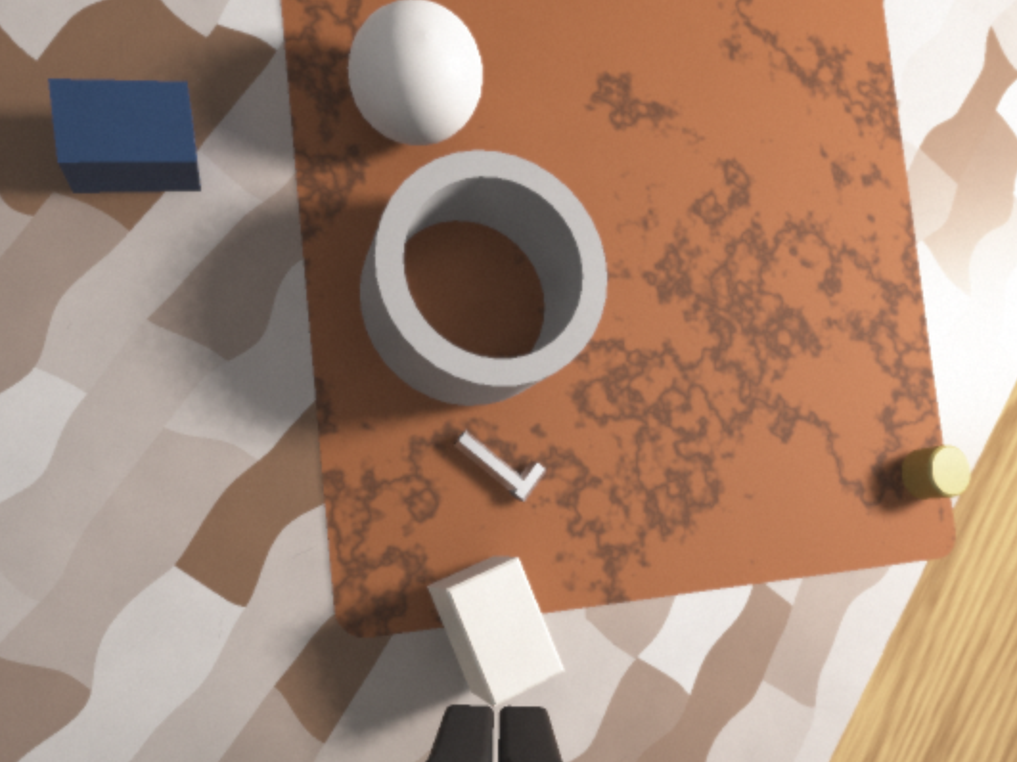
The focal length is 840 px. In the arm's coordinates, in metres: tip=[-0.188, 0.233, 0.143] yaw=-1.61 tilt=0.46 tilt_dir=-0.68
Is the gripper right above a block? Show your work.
Block: pixel (497, 628)
Going straight down, the gripper lands at: (365, 643)
Error right in the image ≈ 0.048 m
Error up in the image ≈ 0.009 m
Image right, in the arm's axes = (cos(yaw), sin(yaw)) = (cos(-1.61), sin(-1.61)) = (-0.039, -0.999)
Image up, in the arm's axes = (-sin(yaw), cos(yaw)) = (0.999, -0.039)
Move = error right * image right + error up * image up = 0.048 * (-0.039, -0.999) + 0.009 * (0.999, -0.039) = (0.007, -0.048) m
Goal = tip + move = (-0.188, 0.233) + (0.007, -0.048) = (-0.181, 0.185) m
Distance to move = sqrt(0.007^2 + (-0.048)^2) = 0.049 m
Lined up (within 0.02 m)? 0.049 >= 0.02, so no
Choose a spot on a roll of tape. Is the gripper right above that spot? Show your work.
Roll of tape: pixel (529, 224)
Going straight down, the gripper lands at: (365, 643)
Error right in the image ≈ 0.062 m
Error up in the image ≈ 0.186 m
Image right, in the arm's axes = (cos(yaw), sin(yaw)) = (cos(-1.61), sin(-1.61)) = (-0.039, -0.999)
Image up, in the arm's axes = (-sin(yaw), cos(yaw)) = (0.999, -0.039)
Move = error right * image right + error up * image up = 0.062 * (-0.039, -0.999) + 0.186 * (0.999, -0.039) = (0.183, -0.069) m
Goal = tip + move = (-0.188, 0.233) + (0.183, -0.069) = (-0.005, 0.164) m
Distance to move = sqrt(0.183^2 + (-0.069)^2) = 0.196 m
Lined up (within 0.02 m)? 0.196 >= 0.02, so no
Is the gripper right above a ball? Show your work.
Ball: pixel (414, 71)
Going straight down, the gripper lands at: (365, 643)
Error right in the image ≈ 0.003 m
Error up in the image ≈ 0.228 m
Image right, in the arm's axes = (cos(yaw), sin(yaw)) = (cos(-1.61), sin(-1.61)) = (-0.039, -0.999)
Image up, in the arm's axes = (-sin(yaw), cos(yaw)) = (0.999, -0.039)
Move = error right * image right + error up * image up = 0.003 * (-0.039, -0.999) + 0.228 * (0.999, -0.039) = (0.228, -0.012) m
Goal = tip + move = (-0.188, 0.233) + (0.228, -0.012) = (0.040, 0.221) m
Distance to move = sqrt(0.228^2 + (-0.012)^2) = 0.228 m
Lined up (within 0.02 m)? 0.228 >= 0.02, so no
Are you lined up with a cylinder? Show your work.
Cylinder: pixel (935, 471)
Going straight down, the gripper lands at: (365, 643)
Error right in the image ≈ 0.285 m
Error up in the image ≈ 0.087 m
Image right, in the arm's axes = (cos(yaw), sin(yaw)) = (cos(-1.61), sin(-1.61)) = (-0.039, -0.999)
Image up, in the arm's axes = (-sin(yaw), cos(yaw)) = (0.999, -0.039)
Move = error right * image right + error up * image up = 0.285 * (-0.039, -0.999) + 0.087 * (0.999, -0.039) = (0.076, -0.288) m
Goal = tip + move = (-0.188, 0.233) + (0.076, -0.288) = (-0.112, -0.055) m
Distance to move = sqrt(0.076^2 + (-0.288)^2) = 0.298 m
Lined up (within 0.02 m)? 0.298 >= 0.02, so no
